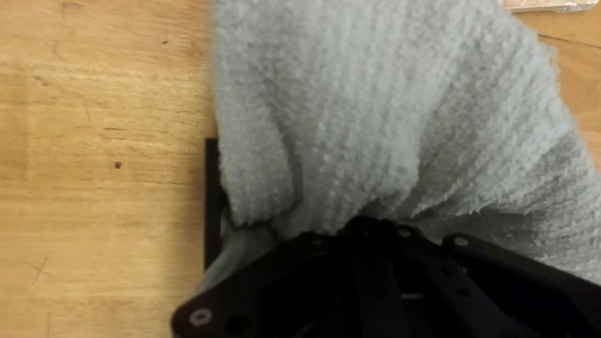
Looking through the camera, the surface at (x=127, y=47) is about 8.9 in away.
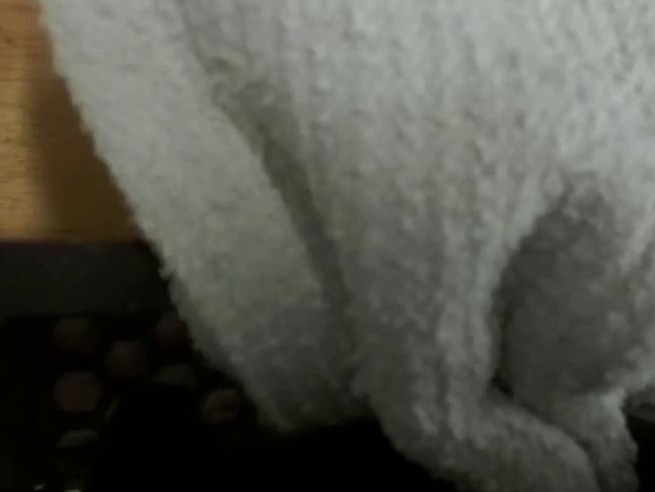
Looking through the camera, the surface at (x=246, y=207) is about 4.6 in away.
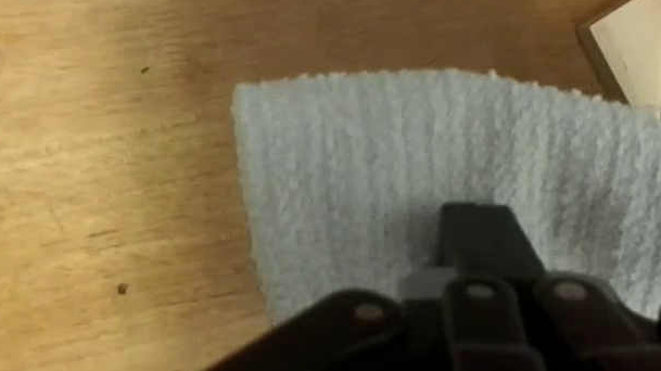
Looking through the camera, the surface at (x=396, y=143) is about 7.0 in away.
